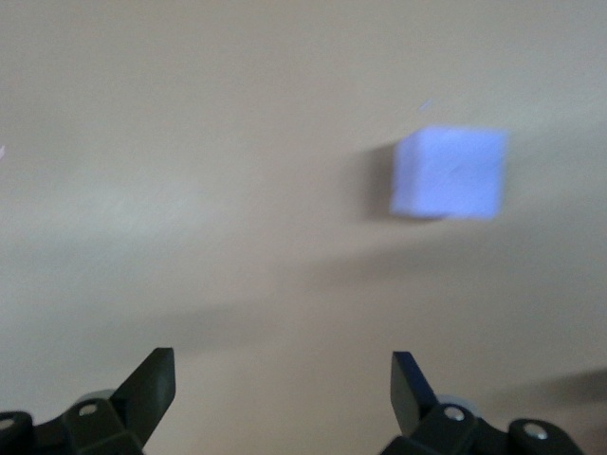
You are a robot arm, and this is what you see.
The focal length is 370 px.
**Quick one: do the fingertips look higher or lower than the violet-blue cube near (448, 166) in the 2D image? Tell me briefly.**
In the 2D image, the fingertips appear lower than the violet-blue cube near (448, 166).

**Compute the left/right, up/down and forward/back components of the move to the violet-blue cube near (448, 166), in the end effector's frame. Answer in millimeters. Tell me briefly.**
Go 108 mm right, 99 mm up and 98 mm forward.

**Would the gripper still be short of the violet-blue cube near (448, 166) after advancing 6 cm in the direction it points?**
Yes.

